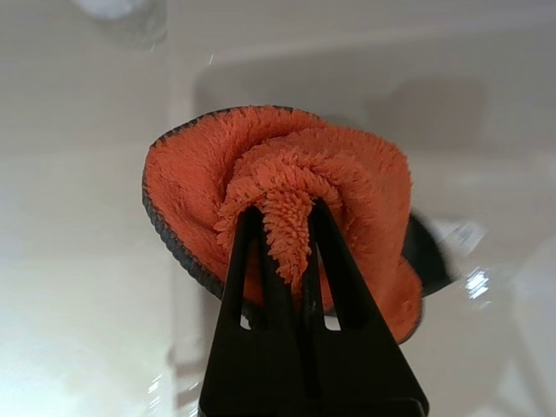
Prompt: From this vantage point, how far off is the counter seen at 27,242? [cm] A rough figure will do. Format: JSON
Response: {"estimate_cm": 30}

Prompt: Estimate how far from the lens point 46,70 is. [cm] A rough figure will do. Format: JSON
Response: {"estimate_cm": 33}

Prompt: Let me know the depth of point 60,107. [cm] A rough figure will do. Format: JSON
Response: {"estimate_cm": 32}

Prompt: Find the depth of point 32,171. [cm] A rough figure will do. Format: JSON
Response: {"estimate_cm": 31}

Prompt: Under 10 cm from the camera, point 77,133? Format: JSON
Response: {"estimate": false}

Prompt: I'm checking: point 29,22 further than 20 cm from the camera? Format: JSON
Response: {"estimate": true}

